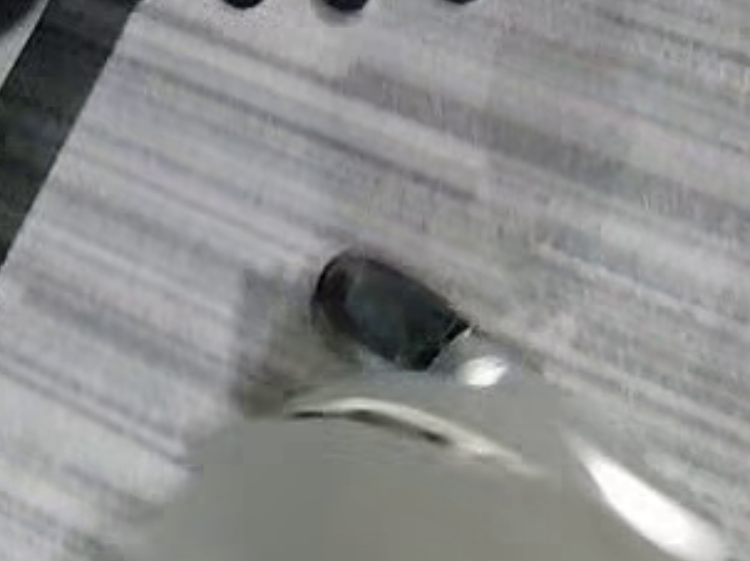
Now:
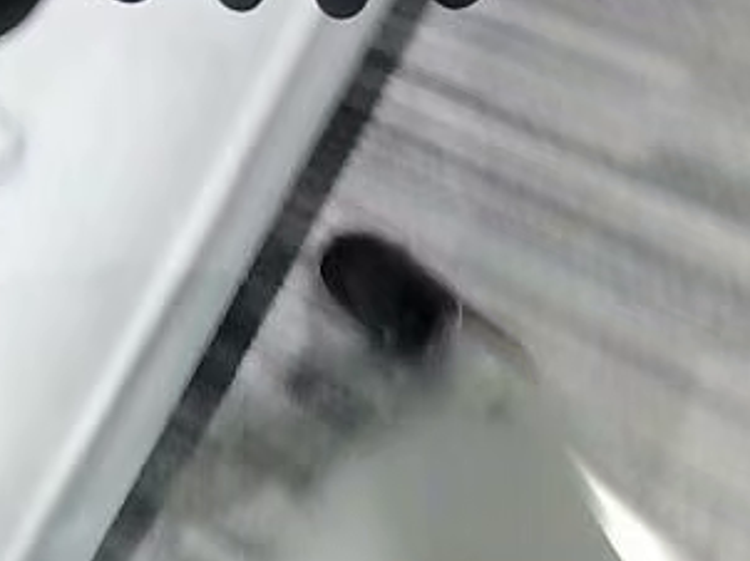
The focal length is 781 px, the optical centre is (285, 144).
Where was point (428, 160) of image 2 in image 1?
[173, 77]
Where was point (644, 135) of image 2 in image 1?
[358, 44]
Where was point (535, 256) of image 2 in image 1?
[266, 156]
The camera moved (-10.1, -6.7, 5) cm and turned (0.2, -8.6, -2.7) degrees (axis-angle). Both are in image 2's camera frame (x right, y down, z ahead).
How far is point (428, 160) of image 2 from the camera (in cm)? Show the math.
Match in image 1: (173, 77)
Lens distortion: small
Without the rotation = (173, 77) rotated by (-0.2, 8.6, 2.7) degrees = (294, 78)
Shift in x = 294 - 428 = -134 px
Pixels from centre = 294 - 285 = 9 px
Depth = (focal length * move right - pixels from centre * move ahead) / shift = (781 * (-10.1) - 9 * 5) / (-134) = (-7888.1 - 45) / (-134) = -7933.1 / (-134) = 59.2 cm
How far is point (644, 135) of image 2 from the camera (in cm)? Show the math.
Match in image 1: (358, 44)
Lens distortion: small
Without the rotation = (358, 44) rotated by (-0.2, 8.6, 2.7) degrees = (484, 51)
Shift in x = 484 - 644 = -160 px
Pixels from centre = 484 - 285 = 199 px
Depth = (focal length * move right - pixels from centre * move ahead) / shift = (781 * (-10.1) - 199 * 5) / (-160) = (-7888.1 - 995) / (-160) = -8883.1 / (-160) = 55.5 cm
